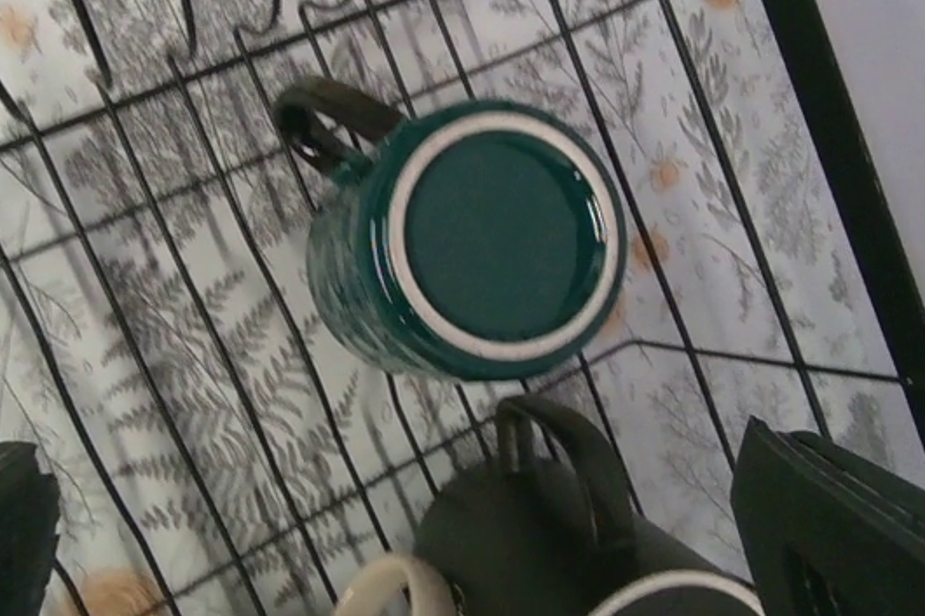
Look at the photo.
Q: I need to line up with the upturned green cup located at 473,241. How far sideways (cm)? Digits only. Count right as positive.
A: +1.7
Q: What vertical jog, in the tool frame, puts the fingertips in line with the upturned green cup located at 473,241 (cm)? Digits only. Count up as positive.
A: -2.6
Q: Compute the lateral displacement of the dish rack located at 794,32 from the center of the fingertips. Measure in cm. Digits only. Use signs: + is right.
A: +10.2
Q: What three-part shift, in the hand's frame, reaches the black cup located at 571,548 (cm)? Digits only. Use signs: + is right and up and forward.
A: (+4.8, -11.6, +8.9)
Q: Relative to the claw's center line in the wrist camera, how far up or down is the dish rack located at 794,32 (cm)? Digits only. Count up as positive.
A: +3.0
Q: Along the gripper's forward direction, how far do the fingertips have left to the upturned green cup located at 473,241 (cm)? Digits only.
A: 11.5
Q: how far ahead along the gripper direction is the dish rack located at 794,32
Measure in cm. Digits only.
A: 13.3
